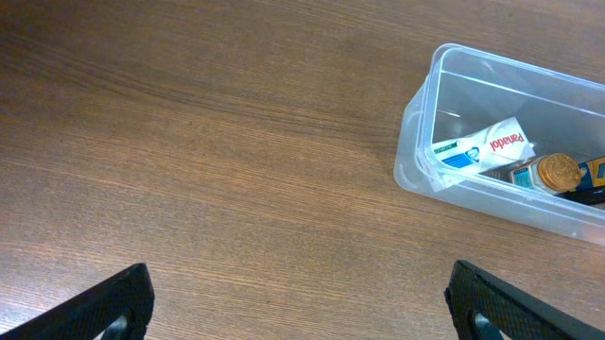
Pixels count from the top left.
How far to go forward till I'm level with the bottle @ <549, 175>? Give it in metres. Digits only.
0.207
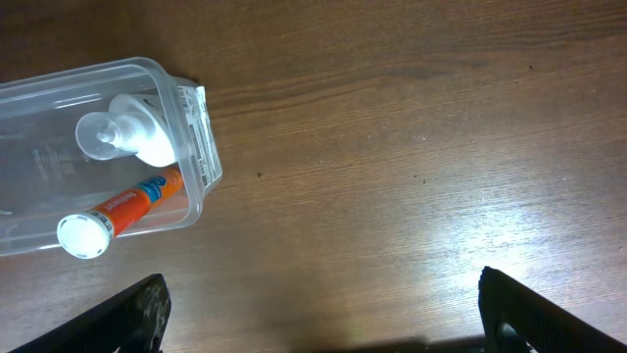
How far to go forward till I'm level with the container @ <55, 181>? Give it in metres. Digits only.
0.250
